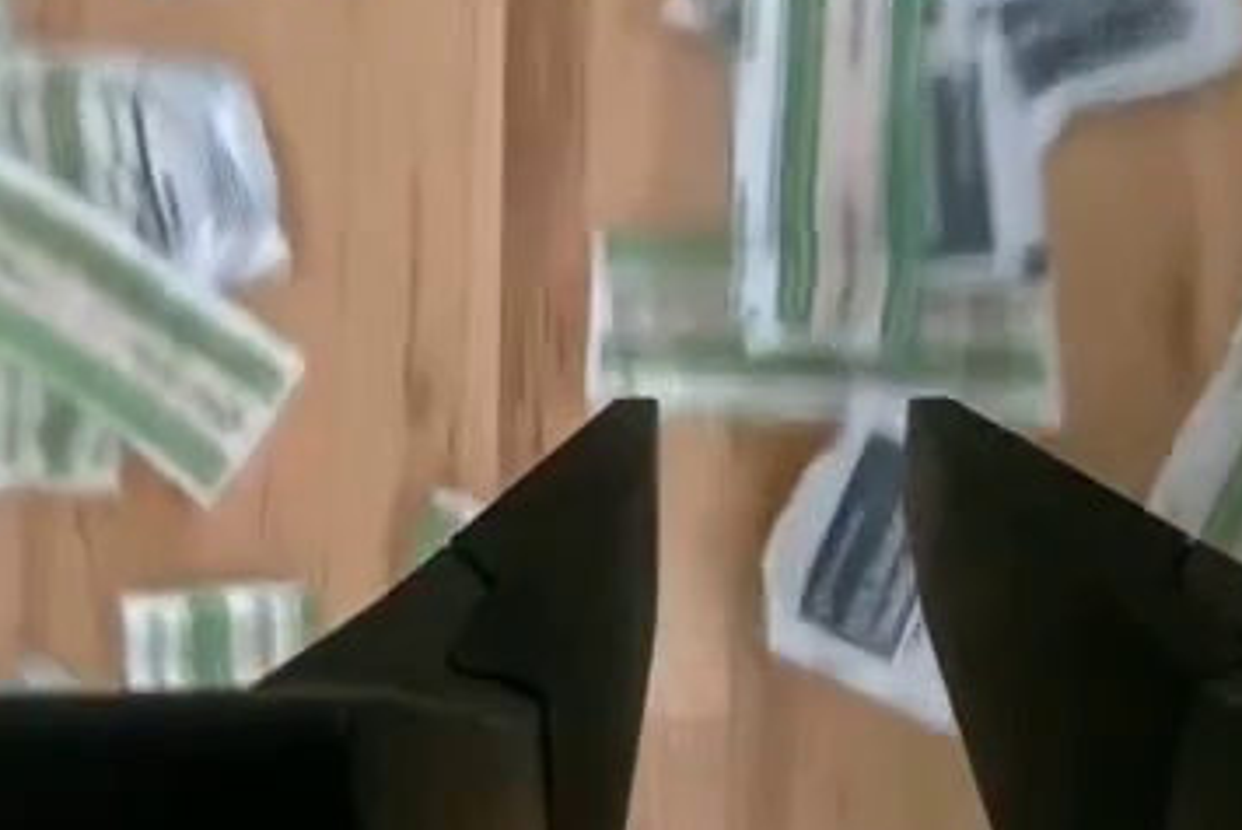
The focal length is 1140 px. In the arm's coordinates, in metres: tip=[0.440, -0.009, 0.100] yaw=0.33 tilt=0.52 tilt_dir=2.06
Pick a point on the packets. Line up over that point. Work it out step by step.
Packets: at (827, 138)
Spot straight below the gripper: (792, 436)
Gap right in the image ≈ 0.007 m
Gap up in the image ≈ 0.055 m
Image right, in the arm's axes = (cos(yaw), sin(yaw)) = (cos(0.33), sin(0.33)) = (0.946, 0.324)
Image up, in the arm's axes = (-sin(yaw), cos(yaw)) = (-0.324, 0.946)
Move = gap right * image right + gap up * image up = 0.007 * (0.946, 0.324) + 0.055 * (-0.324, 0.946) = (-0.011, 0.054) m
Target = tip + move = (0.440, -0.009) + (-0.011, 0.054) = (0.429, 0.045) m
Distance to move = sqrt((-0.011)^2 + 0.054^2) = 0.055 m
Lined up before moving (within 0.02 m)? 0.055 >= 0.02, so no
